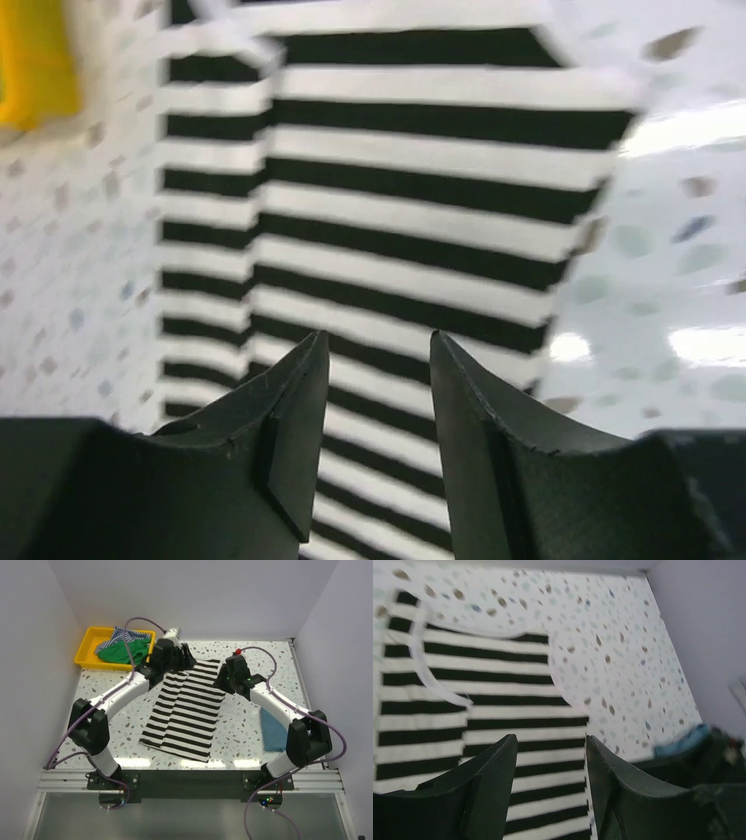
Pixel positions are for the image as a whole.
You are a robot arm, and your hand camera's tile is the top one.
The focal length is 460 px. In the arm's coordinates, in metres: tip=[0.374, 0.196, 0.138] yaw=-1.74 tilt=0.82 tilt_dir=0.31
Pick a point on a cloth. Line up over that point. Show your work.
Cloth: at (397, 175)
Spot straight below the gripper: (476, 286)
Gap right in the image: about -0.048 m
Gap up in the image: about 0.062 m
Image right, in the arm's axes = (cos(yaw), sin(yaw)) = (cos(-1.74), sin(-1.74)) = (-0.168, -0.986)
Image up, in the arm's axes = (-sin(yaw), cos(yaw)) = (0.986, -0.168)
Move = gap right * image right + gap up * image up = -0.048 * (-0.168, -0.986) + 0.062 * (0.986, -0.168) = (0.069, 0.037) m
New position = tip + move = (0.374, 0.196) + (0.069, 0.037) = (0.443, 0.233) m
Distance to move = sqrt(0.069^2 + 0.037^2) = 0.078 m
Lined up before the move (within 0.02 m)? 0.078 >= 0.02, so no
